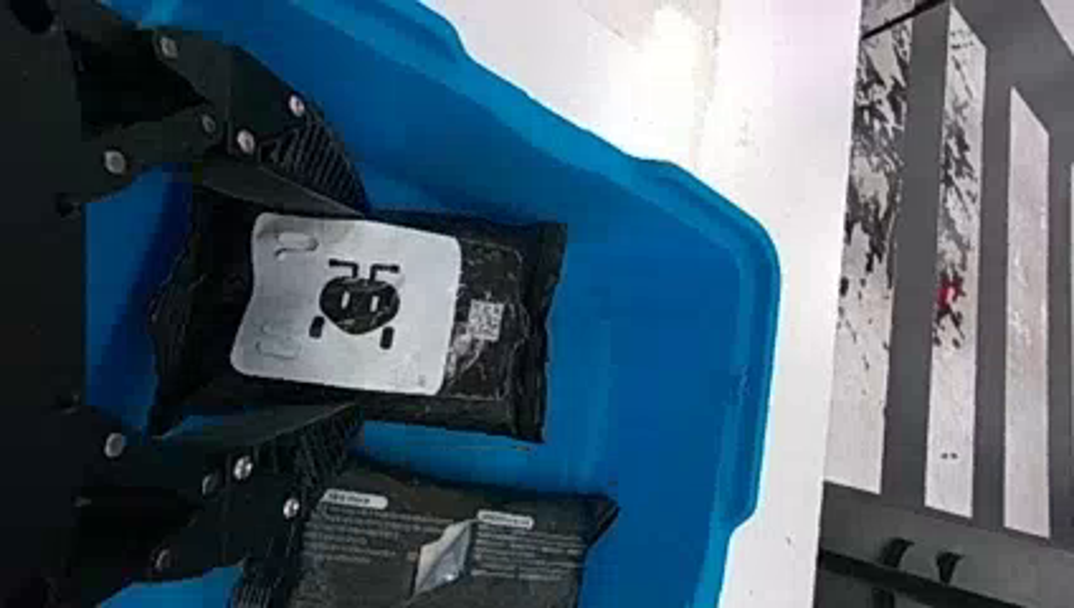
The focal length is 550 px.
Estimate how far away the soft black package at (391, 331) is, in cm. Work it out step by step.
True size ~ 12.8 cm
Opposite edges: (154, 307), (544, 347)
Size in pixels = sqrt((544 - 154)**2 + (347 - 307)**2) = 392 px
Depth = focal length * true size / size in pixels = 550 * 12.8 / 392 = 18.0 cm
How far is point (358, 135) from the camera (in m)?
0.193
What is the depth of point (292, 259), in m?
0.165
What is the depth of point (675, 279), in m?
0.249
